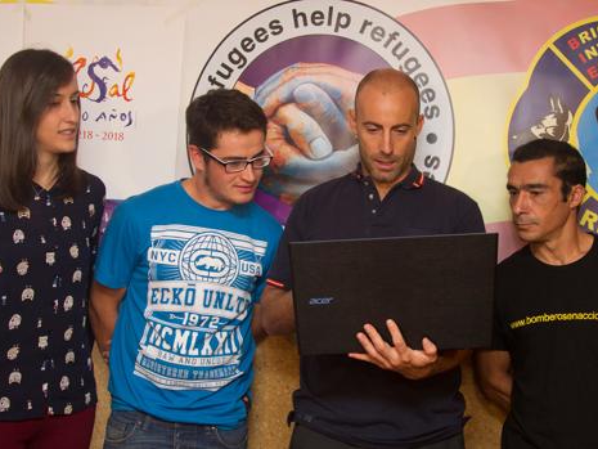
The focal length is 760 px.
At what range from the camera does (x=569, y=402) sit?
1905 millimetres

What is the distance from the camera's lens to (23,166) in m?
1.87

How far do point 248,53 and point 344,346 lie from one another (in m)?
1.11

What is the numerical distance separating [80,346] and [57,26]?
1061 millimetres

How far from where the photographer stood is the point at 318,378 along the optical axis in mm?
1835

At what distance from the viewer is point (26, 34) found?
2438 mm

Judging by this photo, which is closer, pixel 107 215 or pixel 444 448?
pixel 444 448

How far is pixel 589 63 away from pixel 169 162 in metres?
1.30

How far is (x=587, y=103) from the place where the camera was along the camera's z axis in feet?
7.26

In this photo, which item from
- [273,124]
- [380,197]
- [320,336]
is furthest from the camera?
[273,124]

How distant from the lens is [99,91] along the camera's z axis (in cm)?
240

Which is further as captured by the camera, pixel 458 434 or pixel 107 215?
pixel 107 215

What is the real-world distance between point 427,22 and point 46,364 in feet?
4.73

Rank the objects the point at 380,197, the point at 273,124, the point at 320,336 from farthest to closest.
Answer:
the point at 273,124 > the point at 380,197 > the point at 320,336

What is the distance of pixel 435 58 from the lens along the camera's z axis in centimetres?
226

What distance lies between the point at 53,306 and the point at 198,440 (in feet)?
1.65

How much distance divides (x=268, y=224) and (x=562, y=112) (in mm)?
933

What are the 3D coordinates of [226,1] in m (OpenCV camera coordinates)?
(-0.22, -0.69, 2.35)

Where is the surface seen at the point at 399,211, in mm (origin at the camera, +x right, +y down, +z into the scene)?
(243, -31, 1830)

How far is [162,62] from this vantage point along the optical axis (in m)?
2.37

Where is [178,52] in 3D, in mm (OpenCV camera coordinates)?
(-377, -537, 2364)

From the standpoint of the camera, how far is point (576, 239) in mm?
2015
